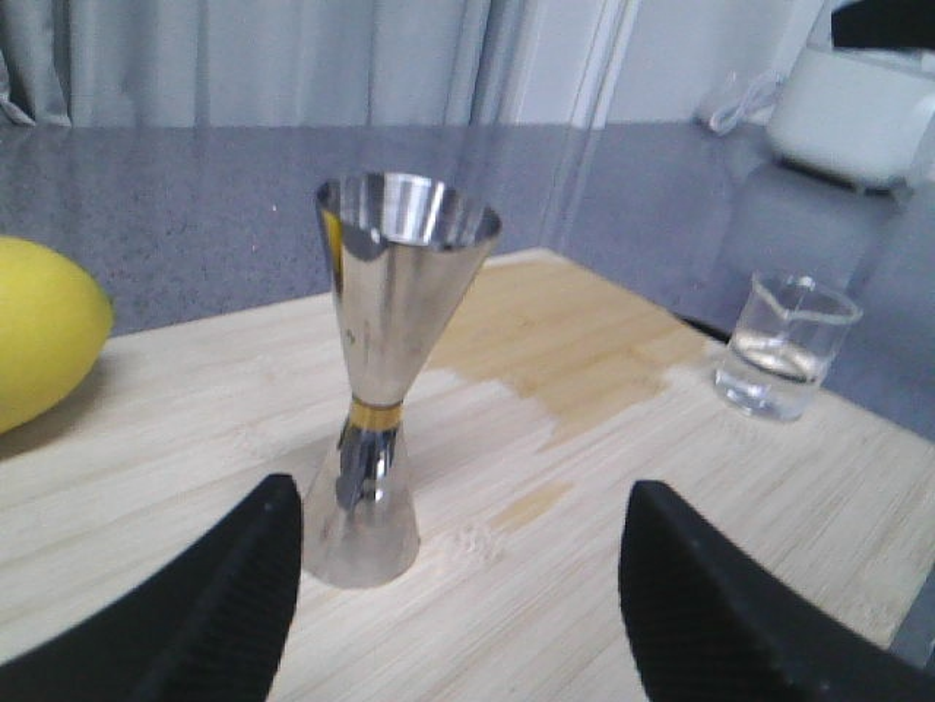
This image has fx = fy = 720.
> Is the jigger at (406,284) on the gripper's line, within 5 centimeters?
Yes.
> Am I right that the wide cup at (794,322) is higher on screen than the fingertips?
Yes.
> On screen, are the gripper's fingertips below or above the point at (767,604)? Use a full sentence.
In the camera image, the gripper's fingertips are above the point at (767,604).
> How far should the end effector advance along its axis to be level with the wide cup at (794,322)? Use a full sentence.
The fingertips would draw even with the wide cup at (794,322) after a forward move of 20.9 centimeters.
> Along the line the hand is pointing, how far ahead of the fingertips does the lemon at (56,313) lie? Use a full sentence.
Along where the gripper points, the separation between its tips and the lemon at (56,313) is 11.9 centimeters.
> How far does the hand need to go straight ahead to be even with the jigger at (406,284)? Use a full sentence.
To be level with the jigger at (406,284), the gripper must still advance 6.4 centimeters.
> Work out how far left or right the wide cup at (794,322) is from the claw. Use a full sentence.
To line the gripper up with the wide cup at (794,322), it needs to move 15.1 centimeters right.
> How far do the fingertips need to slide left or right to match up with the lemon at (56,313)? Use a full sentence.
Measured left/right from the fingertips, the lemon at (56,313) sits 12.7 centimeters left.
